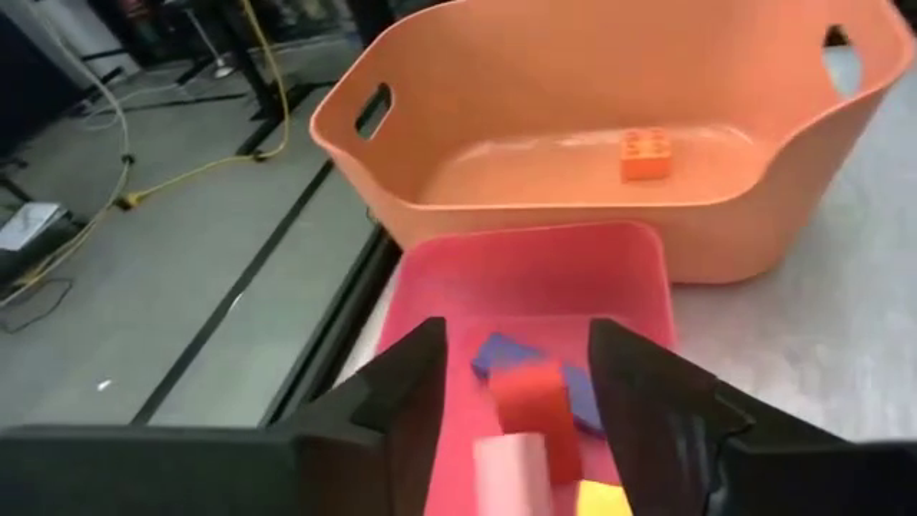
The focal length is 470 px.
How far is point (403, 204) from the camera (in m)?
0.250
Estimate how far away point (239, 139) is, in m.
2.605
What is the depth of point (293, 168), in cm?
222.6
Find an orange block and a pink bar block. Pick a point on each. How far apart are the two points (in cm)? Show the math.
Orange block: pixel (645, 142), depth: about 32.6 cm
Pink bar block: pixel (513, 463), depth: about 16.6 cm
Offset across the image: about 19.2 cm
Depth offset = 32.6 - 16.6 = 16.0 cm
Total distance = sqrt(offset across the image^2 + depth offset^2) = sqrt(19.2^2 + 16.0^2) = 25.0 cm
